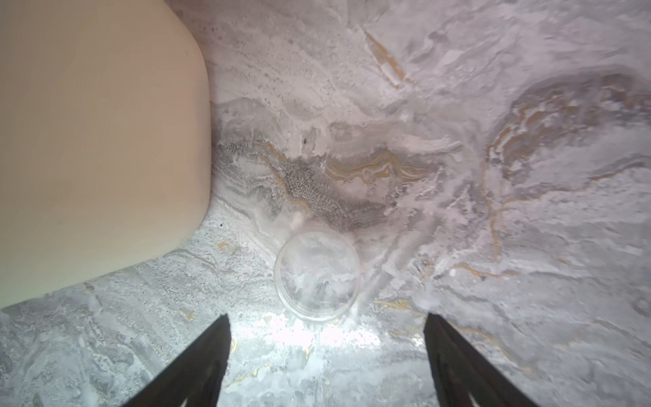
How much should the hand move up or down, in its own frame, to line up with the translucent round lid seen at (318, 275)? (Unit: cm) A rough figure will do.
down 4

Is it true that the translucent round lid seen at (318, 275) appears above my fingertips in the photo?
yes

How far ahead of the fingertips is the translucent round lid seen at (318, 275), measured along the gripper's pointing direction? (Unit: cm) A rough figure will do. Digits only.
8

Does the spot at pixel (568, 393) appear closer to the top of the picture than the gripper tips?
no

